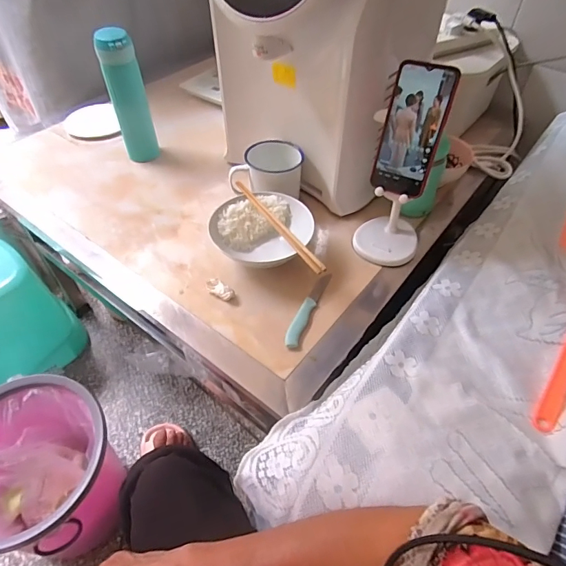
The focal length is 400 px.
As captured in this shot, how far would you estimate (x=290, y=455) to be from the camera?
420 millimetres

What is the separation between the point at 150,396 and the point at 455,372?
2.648 feet

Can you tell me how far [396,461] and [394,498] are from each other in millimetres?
33

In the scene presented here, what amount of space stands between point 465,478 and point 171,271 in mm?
463

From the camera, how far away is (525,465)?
411 mm

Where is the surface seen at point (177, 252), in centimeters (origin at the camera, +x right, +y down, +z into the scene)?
(-16.7, -4.8, 63.9)

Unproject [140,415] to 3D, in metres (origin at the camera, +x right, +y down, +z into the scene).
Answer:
(-0.358, 0.332, 1.014)

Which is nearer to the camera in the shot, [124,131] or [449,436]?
[449,436]

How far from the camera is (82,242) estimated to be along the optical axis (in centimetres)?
66.9

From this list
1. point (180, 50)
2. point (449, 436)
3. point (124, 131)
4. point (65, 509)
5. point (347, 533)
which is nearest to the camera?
point (347, 533)

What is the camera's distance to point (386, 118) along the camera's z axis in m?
0.546

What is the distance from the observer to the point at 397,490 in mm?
385

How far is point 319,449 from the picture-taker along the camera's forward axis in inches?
16.27

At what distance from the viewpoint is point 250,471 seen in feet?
1.378

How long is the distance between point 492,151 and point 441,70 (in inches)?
15.63

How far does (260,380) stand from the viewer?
1.645 feet

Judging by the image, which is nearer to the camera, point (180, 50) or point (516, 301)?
point (516, 301)

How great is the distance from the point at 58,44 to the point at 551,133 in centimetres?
110.8

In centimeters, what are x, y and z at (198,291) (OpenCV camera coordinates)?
(-12.4, 1.3, 59.4)

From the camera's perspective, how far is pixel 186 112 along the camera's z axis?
0.927 meters

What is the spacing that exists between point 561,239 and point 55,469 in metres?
0.943

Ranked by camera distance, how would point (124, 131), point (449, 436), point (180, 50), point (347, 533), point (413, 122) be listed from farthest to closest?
point (180, 50) > point (124, 131) > point (413, 122) > point (449, 436) > point (347, 533)

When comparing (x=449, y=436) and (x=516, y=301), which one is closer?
(x=449, y=436)
